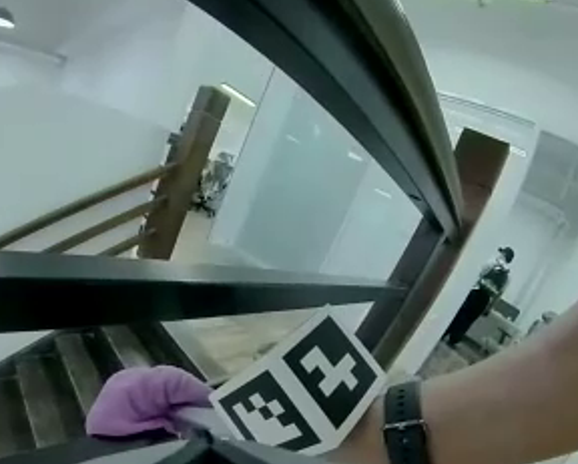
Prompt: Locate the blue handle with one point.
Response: not in this picture

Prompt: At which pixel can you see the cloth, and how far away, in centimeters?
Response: (151,396), 24 centimeters

